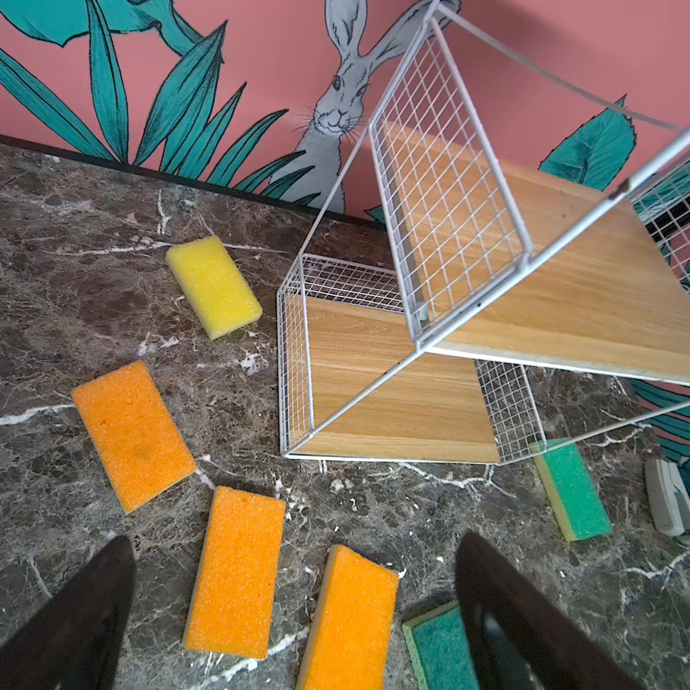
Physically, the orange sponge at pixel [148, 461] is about 11.6 centimeters in length.
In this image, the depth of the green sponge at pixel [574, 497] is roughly 51.2 centimeters.
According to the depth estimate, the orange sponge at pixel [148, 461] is 35.2 centimeters from the camera.
